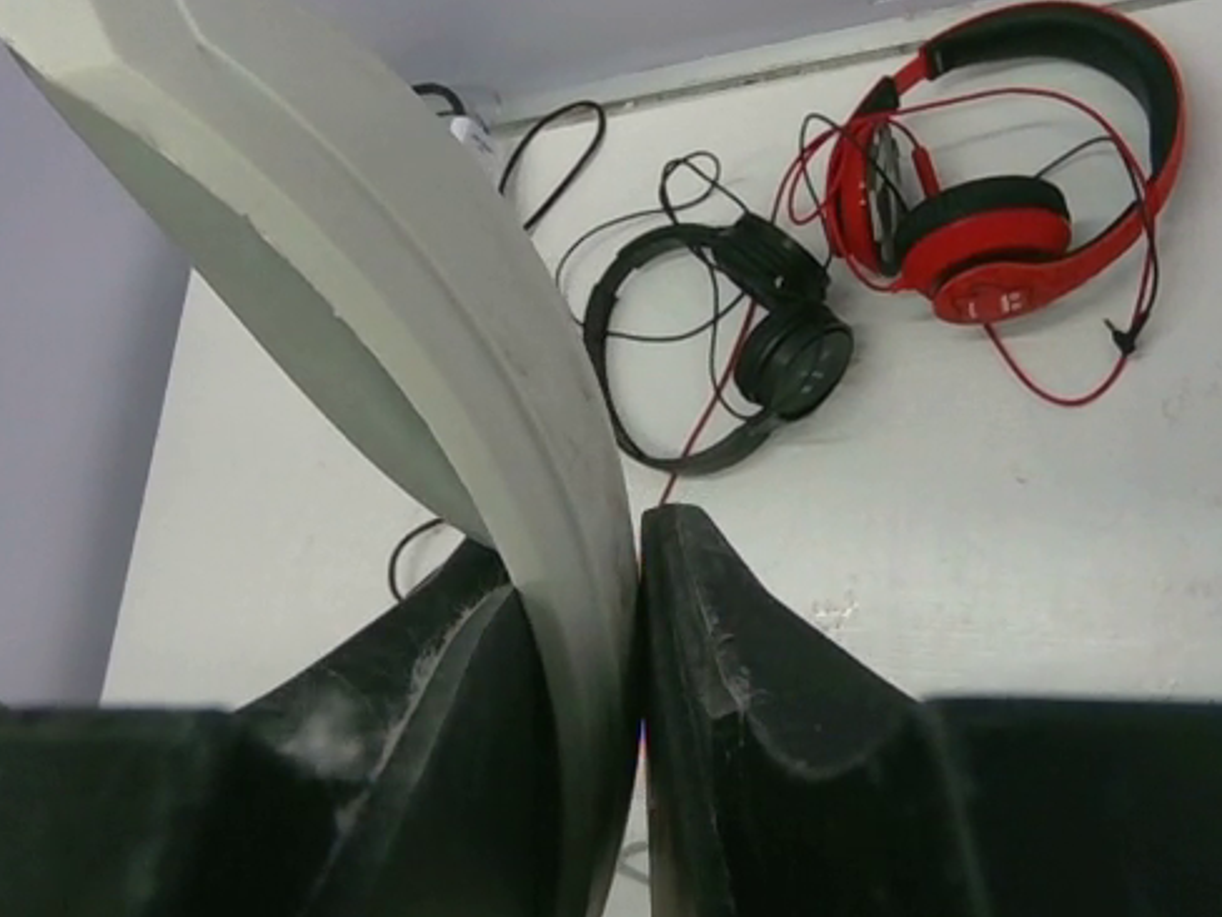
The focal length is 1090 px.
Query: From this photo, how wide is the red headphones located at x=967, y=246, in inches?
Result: 7.6 inches.
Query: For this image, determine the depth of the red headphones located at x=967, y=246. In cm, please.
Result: 54.5 centimetres.
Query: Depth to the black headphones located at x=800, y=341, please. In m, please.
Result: 0.591 metres.
